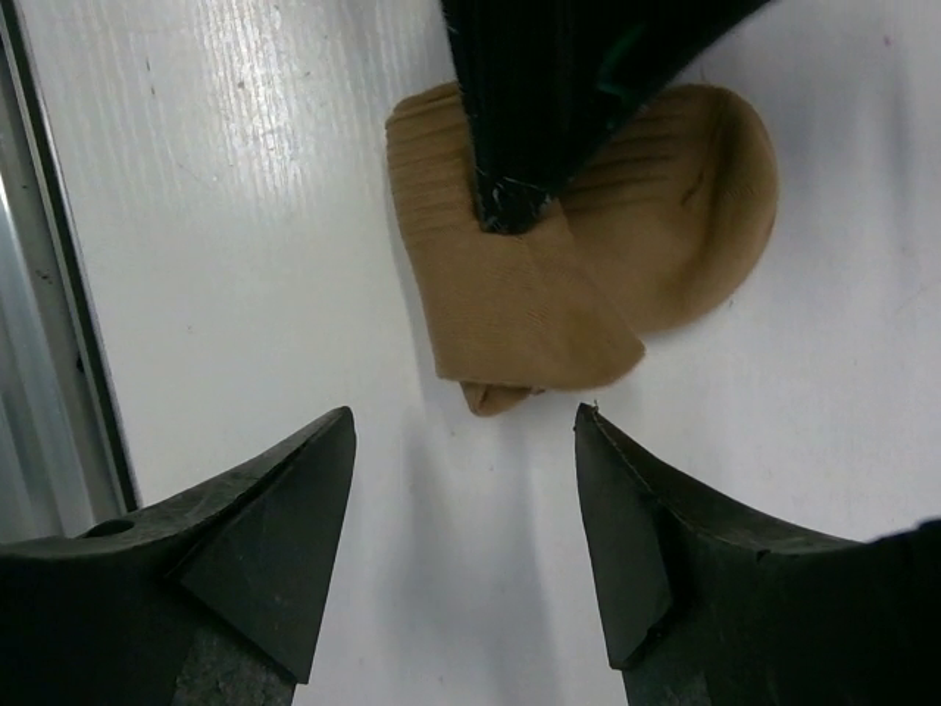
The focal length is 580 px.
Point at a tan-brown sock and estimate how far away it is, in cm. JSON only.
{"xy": [521, 322], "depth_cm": 16.6}
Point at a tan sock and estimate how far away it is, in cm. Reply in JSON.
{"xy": [662, 227], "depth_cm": 19.4}
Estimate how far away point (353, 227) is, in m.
0.193
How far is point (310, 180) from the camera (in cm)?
19.0
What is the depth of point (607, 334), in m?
0.167
